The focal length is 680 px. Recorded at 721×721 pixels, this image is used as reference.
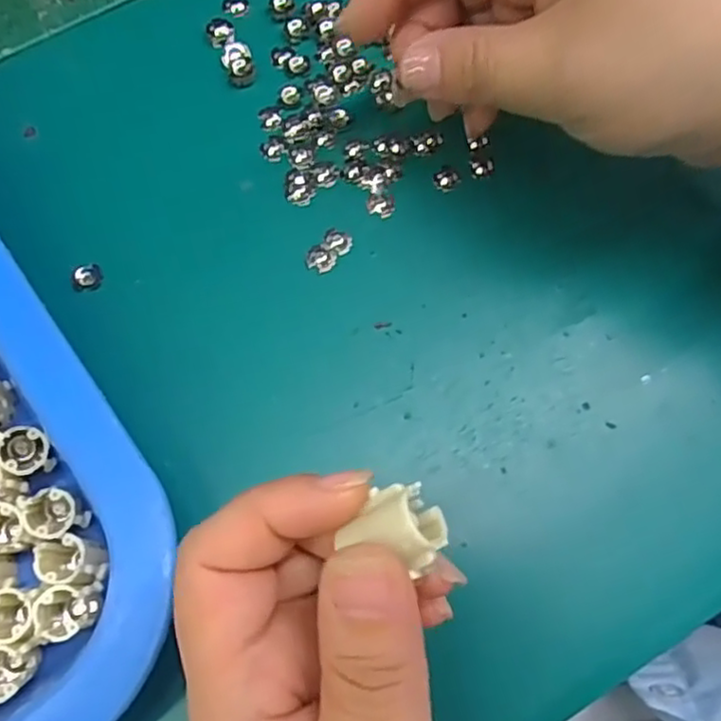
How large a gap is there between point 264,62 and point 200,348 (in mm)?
119

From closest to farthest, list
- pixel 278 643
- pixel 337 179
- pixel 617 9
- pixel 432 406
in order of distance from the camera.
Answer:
pixel 278 643
pixel 617 9
pixel 432 406
pixel 337 179

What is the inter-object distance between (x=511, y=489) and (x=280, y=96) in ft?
0.556

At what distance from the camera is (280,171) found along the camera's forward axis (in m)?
0.254

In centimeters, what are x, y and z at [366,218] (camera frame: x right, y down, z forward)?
(0.2, -5.2, 24.8)

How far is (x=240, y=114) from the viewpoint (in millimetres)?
262

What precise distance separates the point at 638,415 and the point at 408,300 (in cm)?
8.5

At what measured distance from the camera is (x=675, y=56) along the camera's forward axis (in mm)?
170

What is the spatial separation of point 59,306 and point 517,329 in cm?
15.8

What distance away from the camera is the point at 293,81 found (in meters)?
0.265

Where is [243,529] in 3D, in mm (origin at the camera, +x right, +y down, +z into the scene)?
(-25, 36, 145)

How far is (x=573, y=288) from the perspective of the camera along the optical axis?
0.238 metres

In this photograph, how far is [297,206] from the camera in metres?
0.249

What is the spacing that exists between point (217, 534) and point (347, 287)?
4.53 inches

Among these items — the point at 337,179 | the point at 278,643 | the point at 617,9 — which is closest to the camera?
the point at 278,643

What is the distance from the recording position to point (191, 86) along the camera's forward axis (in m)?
0.265

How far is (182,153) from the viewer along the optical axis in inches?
10.15

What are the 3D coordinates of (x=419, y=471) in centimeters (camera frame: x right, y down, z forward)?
(1.9, 3.6, 21.8)

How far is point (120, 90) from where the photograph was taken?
0.869ft

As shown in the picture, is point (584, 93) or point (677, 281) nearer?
point (584, 93)

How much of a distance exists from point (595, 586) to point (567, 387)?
0.209 feet

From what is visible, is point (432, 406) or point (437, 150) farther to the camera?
point (437, 150)

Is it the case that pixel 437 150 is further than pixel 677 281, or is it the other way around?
pixel 437 150
